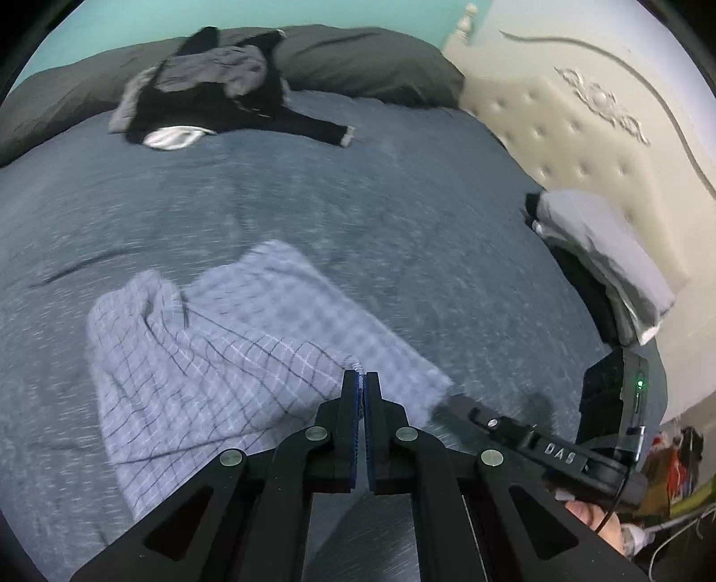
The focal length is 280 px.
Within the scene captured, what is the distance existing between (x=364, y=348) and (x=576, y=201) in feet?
1.781

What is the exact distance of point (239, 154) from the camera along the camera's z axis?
0.372 m

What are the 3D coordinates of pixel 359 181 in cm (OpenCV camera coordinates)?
(-0.2, -19.4, 40.5)

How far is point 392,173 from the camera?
452 millimetres

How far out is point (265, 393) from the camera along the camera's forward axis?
0.187 metres

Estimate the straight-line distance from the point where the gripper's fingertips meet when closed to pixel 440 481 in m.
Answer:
0.077

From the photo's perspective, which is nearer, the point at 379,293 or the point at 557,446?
the point at 557,446

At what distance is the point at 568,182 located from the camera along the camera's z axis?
1.967ft

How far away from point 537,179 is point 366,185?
0.680 m

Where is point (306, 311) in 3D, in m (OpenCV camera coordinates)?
(-0.049, 0.006, 0.248)

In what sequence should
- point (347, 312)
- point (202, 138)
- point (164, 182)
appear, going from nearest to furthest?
point (347, 312), point (164, 182), point (202, 138)

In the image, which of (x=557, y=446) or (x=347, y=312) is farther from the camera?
(x=347, y=312)

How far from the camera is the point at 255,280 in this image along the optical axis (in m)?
0.243

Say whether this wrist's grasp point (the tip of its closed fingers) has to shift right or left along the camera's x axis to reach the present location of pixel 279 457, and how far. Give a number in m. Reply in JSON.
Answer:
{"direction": "left", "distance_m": 0.022}

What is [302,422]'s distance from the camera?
0.181 metres

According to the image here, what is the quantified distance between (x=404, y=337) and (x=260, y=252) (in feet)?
0.561

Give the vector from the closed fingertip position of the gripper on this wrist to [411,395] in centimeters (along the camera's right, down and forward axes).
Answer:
(4.7, 4.8, 11.0)

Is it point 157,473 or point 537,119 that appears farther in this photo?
point 537,119

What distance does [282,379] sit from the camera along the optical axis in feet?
0.627

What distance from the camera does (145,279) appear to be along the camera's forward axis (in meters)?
0.207

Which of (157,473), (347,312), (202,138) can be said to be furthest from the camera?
(202,138)

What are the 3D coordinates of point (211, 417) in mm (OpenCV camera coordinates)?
(-111, 84, 172)

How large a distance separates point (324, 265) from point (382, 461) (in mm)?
245

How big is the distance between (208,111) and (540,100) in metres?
0.945

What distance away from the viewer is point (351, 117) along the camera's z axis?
1.878 feet

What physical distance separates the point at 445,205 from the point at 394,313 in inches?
10.22

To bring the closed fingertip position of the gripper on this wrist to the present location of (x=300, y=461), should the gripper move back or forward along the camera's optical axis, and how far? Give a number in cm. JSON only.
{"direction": "back", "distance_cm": 6.6}
